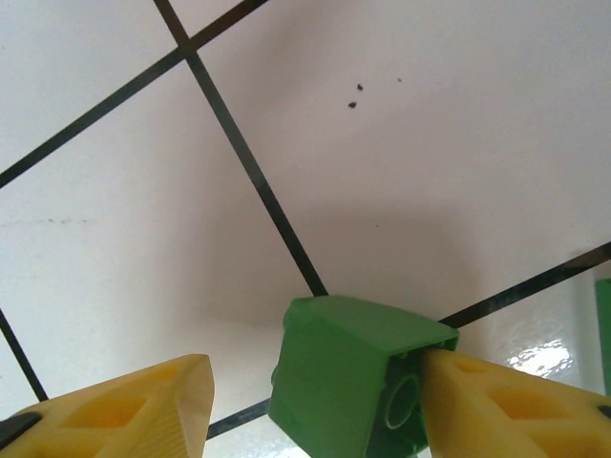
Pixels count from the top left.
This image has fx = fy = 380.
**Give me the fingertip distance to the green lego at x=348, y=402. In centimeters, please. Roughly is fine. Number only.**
2

